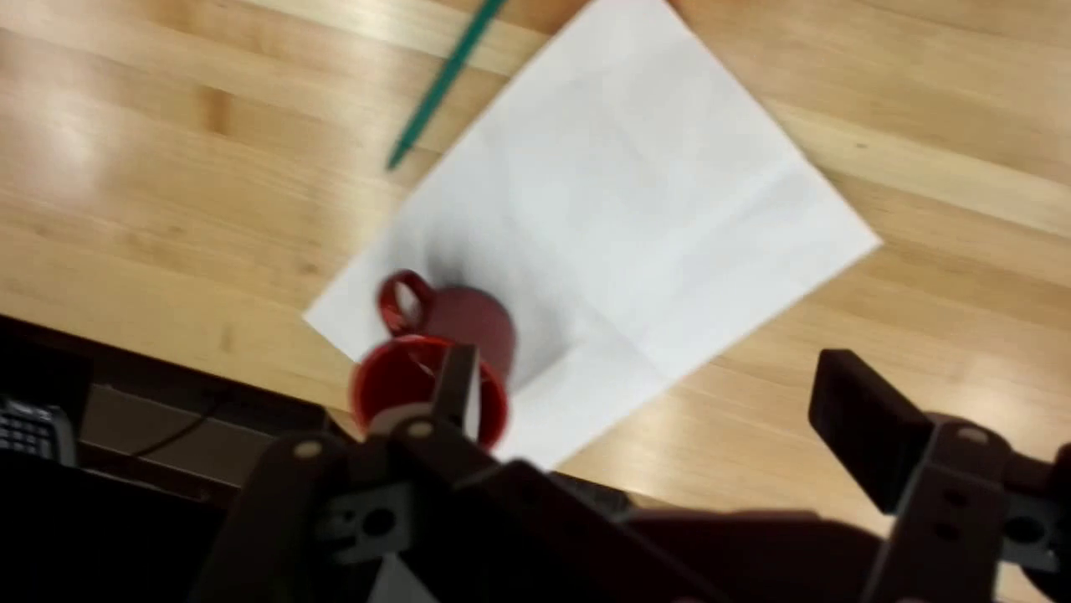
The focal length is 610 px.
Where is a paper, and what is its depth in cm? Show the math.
Position in the image: (622, 203)
Opposite edges: (463, 135), (682, 376)
Size in pixels = √((682 - 463)² + (376 - 135)²) = 326 px
Real size ≈ 21.1 cm
Depth = focal length × real size / size in pixels = 610 × 21.1 / 326 = 39.5 cm
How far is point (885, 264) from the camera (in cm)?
36.9
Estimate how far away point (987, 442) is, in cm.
11.2
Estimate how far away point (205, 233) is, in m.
0.407
